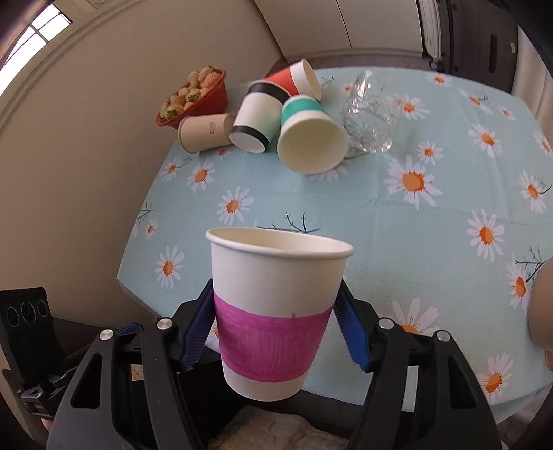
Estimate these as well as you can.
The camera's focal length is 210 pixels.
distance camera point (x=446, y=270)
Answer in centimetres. Roughly 14.5 cm.
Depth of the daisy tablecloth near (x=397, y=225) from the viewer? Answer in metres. It's roughly 0.182 m from the lens.
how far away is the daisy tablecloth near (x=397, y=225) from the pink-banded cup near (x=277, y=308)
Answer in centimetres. Just about 16.3 cm.
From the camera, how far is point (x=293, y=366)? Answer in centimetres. Roughly 8.8 cm from the viewpoint.
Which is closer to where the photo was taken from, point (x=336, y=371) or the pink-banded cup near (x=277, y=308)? The pink-banded cup near (x=277, y=308).
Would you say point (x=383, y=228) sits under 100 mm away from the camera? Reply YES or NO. NO
